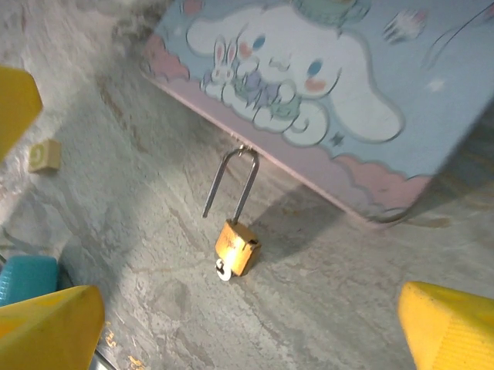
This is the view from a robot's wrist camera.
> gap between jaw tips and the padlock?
102mm
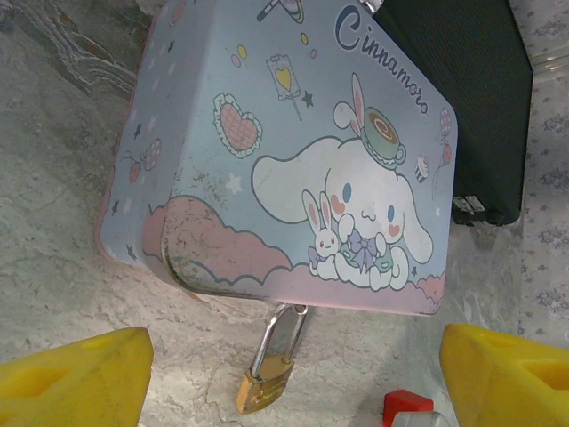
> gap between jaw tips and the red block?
244mm
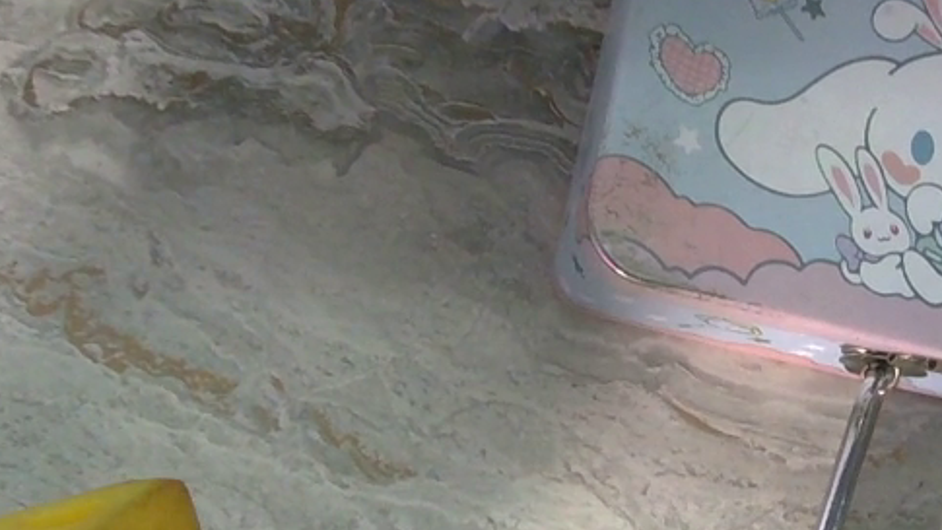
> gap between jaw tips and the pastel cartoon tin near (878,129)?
120mm
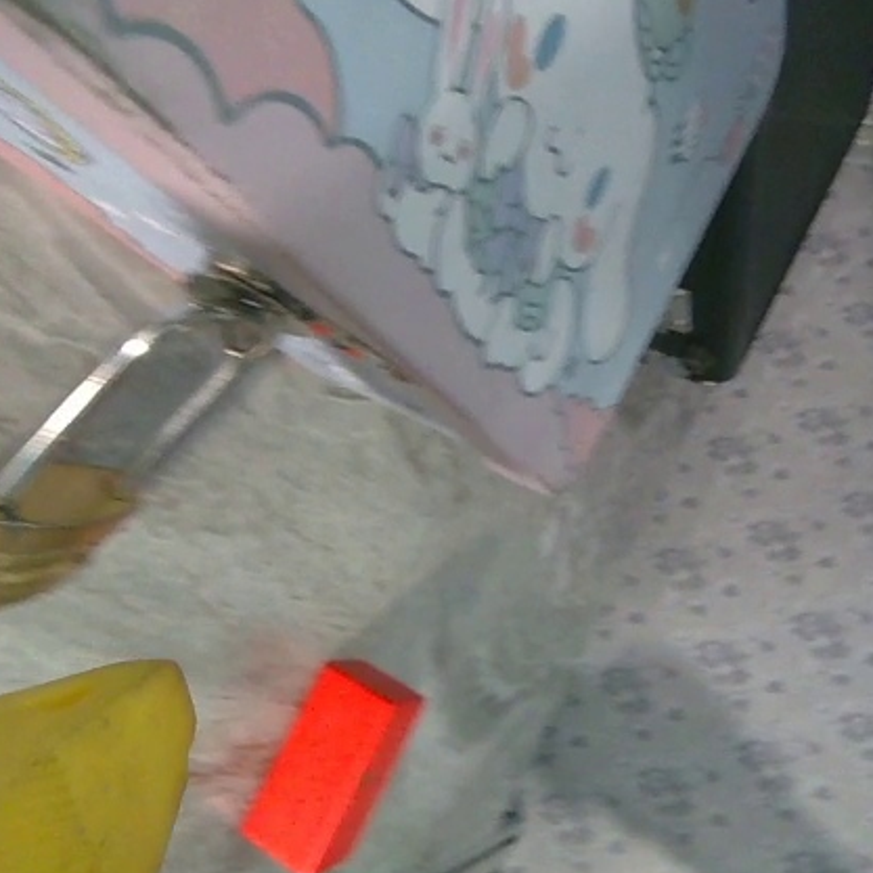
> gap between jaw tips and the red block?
204mm
